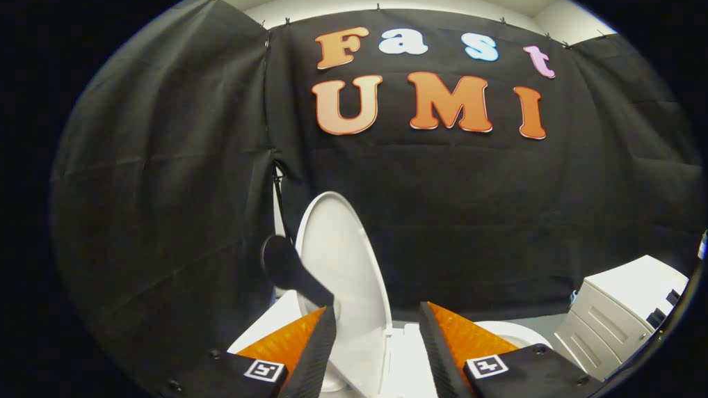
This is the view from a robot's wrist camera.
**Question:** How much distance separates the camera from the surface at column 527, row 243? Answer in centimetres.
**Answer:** 91.1 cm

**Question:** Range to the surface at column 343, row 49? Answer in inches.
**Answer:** 36.7 in

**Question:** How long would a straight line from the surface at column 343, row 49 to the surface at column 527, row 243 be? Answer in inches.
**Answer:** 58.8 in

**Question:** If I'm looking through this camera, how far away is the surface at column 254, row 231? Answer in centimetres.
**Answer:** 100.4 cm

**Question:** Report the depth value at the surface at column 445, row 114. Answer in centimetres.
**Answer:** 89.4 cm

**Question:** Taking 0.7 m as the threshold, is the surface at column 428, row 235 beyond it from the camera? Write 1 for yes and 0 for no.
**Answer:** 1

